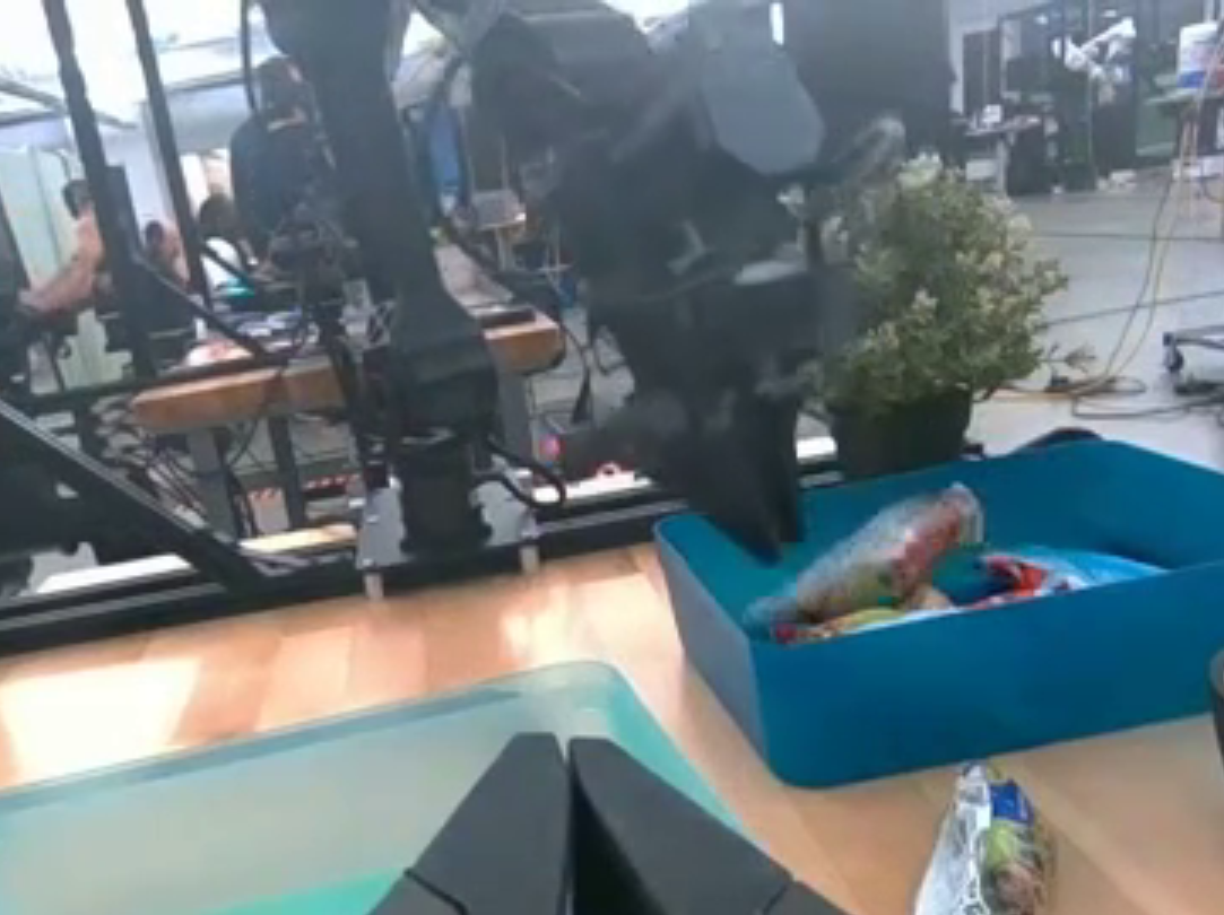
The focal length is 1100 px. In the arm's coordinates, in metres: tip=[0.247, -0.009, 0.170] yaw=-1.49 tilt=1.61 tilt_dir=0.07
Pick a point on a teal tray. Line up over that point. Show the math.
Teal tray: at (218, 852)
Spot straight below the gripper: below the picture
Gap right in the picture ≈ -0.139 m
Gap up in the picture ≈ 0.285 m
Picture right, in the arm's axes = (cos(yaw), sin(yaw)) = (cos(-1.49), sin(-1.49)) = (0.081, -0.997)
Picture up, in the arm's axes = (-sin(yaw), cos(yaw)) = (0.997, 0.081)
Move = gap right × picture right + gap up × picture up = -0.139 × (0.081, -0.997) + 0.285 × (0.997, 0.081) = (0.273, 0.162) m
New position = tip + move = (0.247, -0.009) + (0.273, 0.162) = (0.520, 0.153) m
Distance to move = √(0.273² + 0.162²) = 0.317 m
Lined up before the move (within 0.02 m)? 0.317 ≥ 0.02, so no
